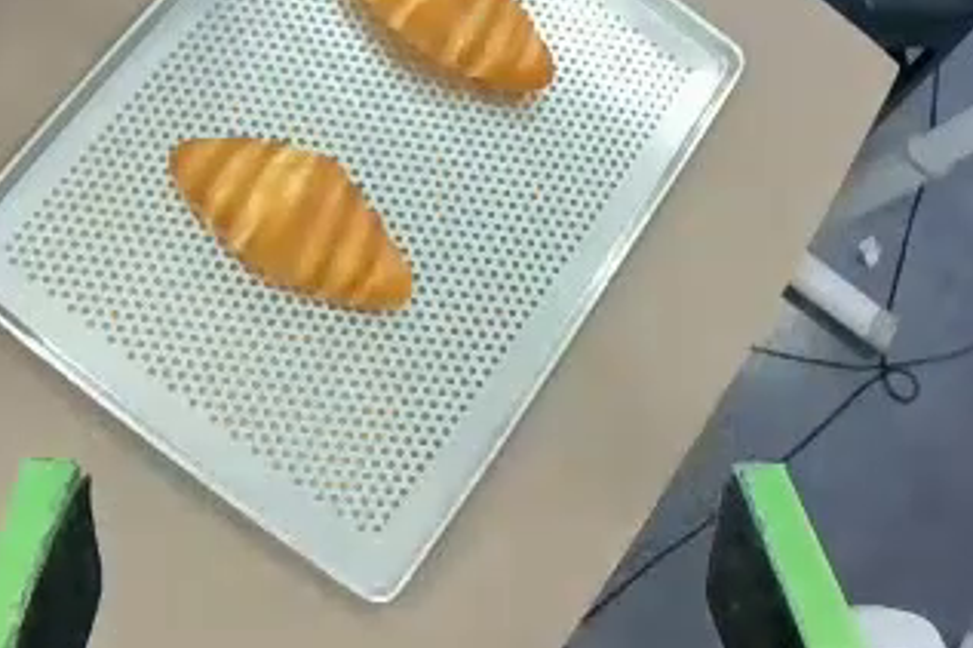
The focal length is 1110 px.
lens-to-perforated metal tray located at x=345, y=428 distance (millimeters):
587
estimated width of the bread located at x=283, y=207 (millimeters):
69
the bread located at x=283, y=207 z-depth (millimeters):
570
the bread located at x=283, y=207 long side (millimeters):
128
